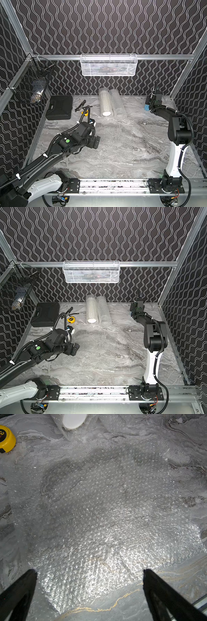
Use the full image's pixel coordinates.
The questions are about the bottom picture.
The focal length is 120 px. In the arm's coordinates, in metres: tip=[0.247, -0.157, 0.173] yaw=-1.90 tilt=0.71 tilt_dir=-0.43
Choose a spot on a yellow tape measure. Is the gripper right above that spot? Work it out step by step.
Yellow tape measure: pixel (0, 438)
Going straight down, the gripper lands at: (85, 556)
Error right in the picture: about -0.199 m
Error up in the picture: about 0.248 m
Picture right, in the arm's axes = (cos(yaw), sin(yaw)) = (cos(-1.90), sin(-1.90)) = (-0.323, -0.946)
Picture up, in the arm's axes = (-sin(yaw), cos(yaw)) = (0.946, -0.323)
Move = error right * picture right + error up * picture up = -0.199 * (-0.323, -0.946) + 0.248 * (0.946, -0.323) = (0.299, 0.108) m
Target = tip + move = (0.247, -0.157) + (0.299, 0.108) = (0.546, -0.049) m
Length of the move = sqrt(0.299^2 + 0.108^2) = 0.318 m
Lined up (within 0.02 m)? 0.318 >= 0.02, so no
